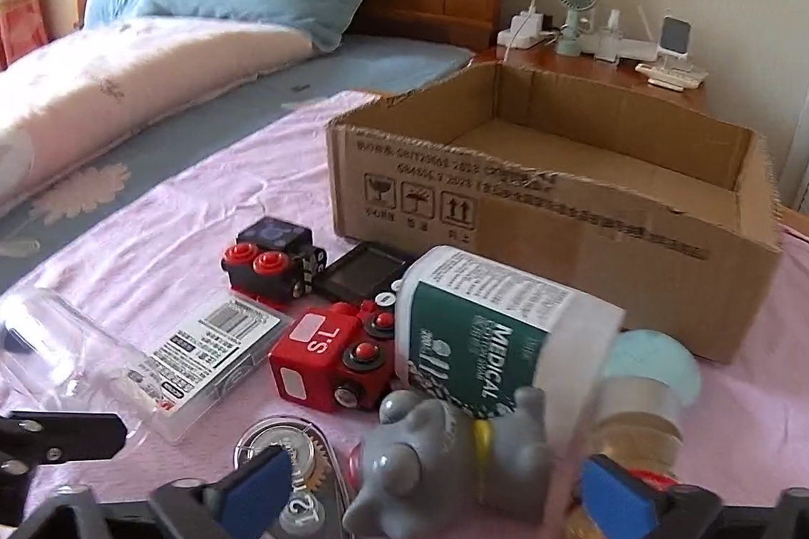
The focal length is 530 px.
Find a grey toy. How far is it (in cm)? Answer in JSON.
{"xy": [429, 461], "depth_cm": 16.8}
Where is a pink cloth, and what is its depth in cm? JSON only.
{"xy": [804, 410], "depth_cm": 23.8}
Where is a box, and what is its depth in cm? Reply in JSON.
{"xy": [623, 195], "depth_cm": 22.5}
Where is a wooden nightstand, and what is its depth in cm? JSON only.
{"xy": [540, 57], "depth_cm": 98.7}
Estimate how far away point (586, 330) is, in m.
0.182
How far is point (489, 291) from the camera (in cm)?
19.6
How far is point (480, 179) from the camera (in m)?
0.256
